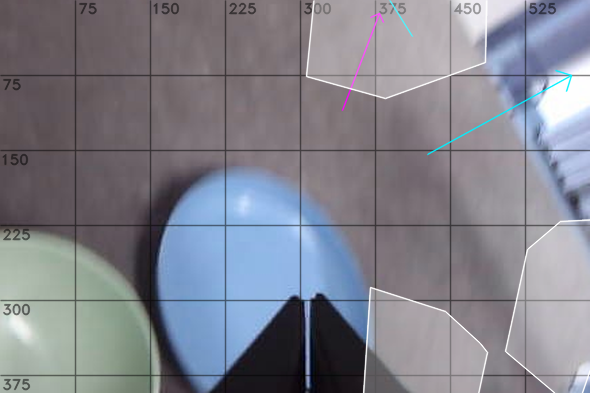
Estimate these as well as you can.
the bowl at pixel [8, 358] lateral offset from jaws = 6.4 inches to the left
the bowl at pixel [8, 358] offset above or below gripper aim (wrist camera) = 5.5 inches down
